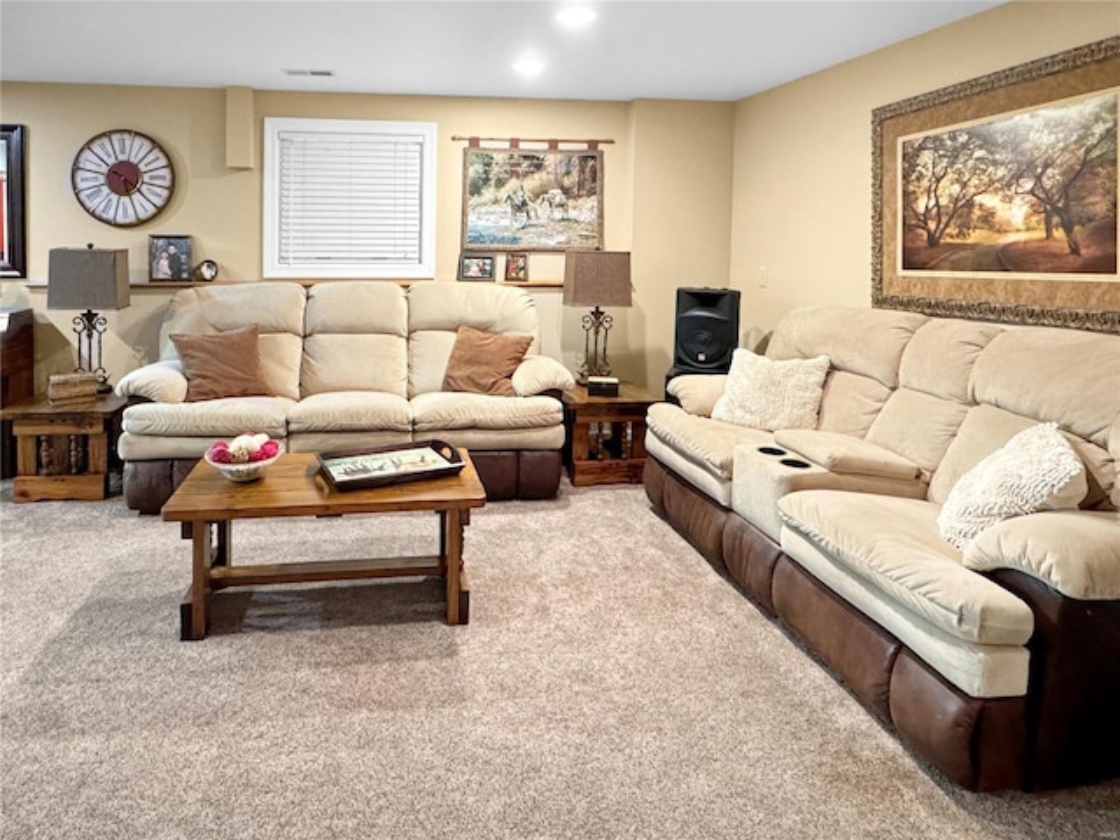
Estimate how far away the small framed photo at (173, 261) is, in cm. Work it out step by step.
Edge pixels: (170, 234), (170, 281)
Actual span ≈ 29.0 cm
Span in the image = 281 − 234 = 47 px
Focal length ≈ 910 px
Depth = focal length × actual span ÷ span in the image = 910 × 29.0 ÷ 47 = 561.5 cm
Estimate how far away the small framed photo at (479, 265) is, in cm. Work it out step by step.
Edge pixels: (458, 267), (495, 267)
Actual span ≈ 24.3 cm
Span in the image = 495 − 458 = 37 px
Depth = focal length × actual span ÷ span in the image = 910 × 24.3 ÷ 37 = 597.6 cm
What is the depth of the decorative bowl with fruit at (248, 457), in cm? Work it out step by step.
Edge pixels: (204, 454), (282, 454)
Actual span ≈ 26.8 cm
Span in the image = 282 − 204 = 78 px
Depth = focal length × actual span ÷ span in the image = 910 × 26.8 ÷ 78 = 312.7 cm
